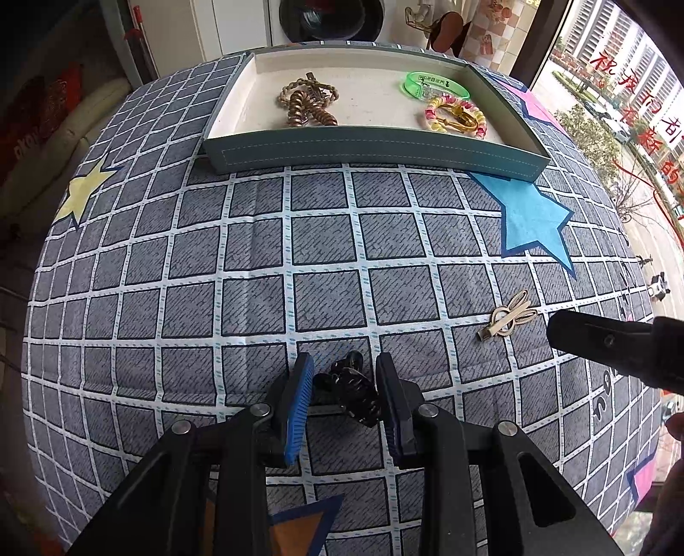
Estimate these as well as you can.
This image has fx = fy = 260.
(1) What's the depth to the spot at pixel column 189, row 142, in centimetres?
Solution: 18.8 centimetres
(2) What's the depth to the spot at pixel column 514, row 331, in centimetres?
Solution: 14.2 centimetres
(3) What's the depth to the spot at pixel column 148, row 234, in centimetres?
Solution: 15.1 centimetres
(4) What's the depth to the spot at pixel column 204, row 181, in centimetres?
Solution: 16.9 centimetres
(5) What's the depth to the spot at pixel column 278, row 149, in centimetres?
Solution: 15.8 centimetres
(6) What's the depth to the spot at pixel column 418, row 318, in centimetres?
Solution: 14.1 centimetres
